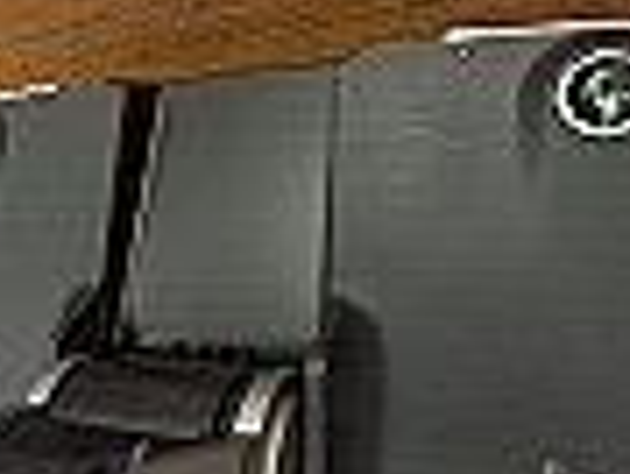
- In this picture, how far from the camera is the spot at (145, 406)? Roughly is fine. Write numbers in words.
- Thirty-seven centimetres
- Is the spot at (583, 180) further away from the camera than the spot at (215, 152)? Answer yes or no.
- No
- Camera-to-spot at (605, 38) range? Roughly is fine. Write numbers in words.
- Forty-two centimetres
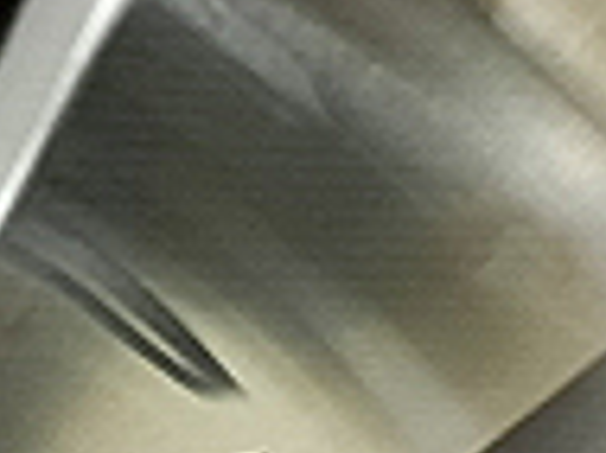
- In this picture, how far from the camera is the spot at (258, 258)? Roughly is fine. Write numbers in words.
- Twenty-one centimetres
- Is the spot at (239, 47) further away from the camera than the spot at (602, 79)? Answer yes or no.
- No
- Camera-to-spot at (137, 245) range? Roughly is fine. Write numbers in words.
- Nineteen centimetres
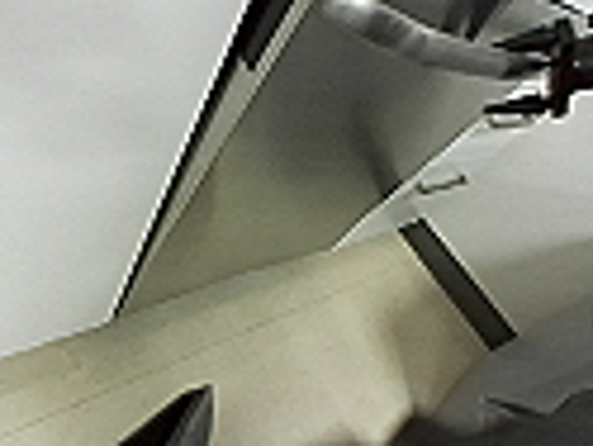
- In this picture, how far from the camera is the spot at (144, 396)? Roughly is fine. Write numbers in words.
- Eighty-four centimetres
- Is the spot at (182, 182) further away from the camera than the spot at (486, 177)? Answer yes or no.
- No
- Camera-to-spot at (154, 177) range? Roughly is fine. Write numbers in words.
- Fifty centimetres
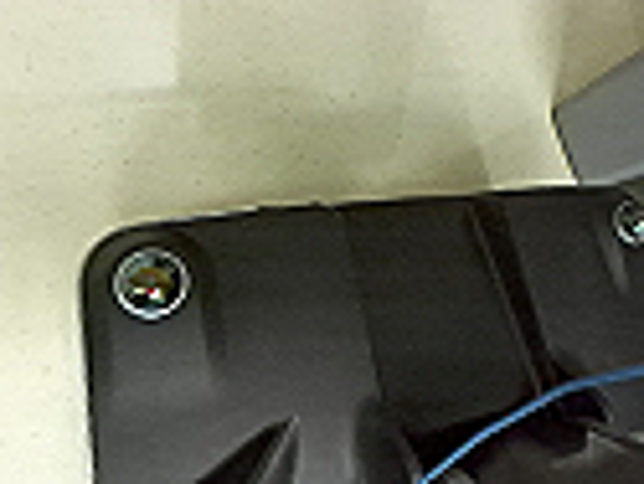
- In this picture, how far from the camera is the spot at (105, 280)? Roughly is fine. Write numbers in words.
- Thirty-eight centimetres
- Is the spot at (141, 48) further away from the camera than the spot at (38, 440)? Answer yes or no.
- Yes
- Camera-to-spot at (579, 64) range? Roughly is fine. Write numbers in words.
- Ninety-nine centimetres
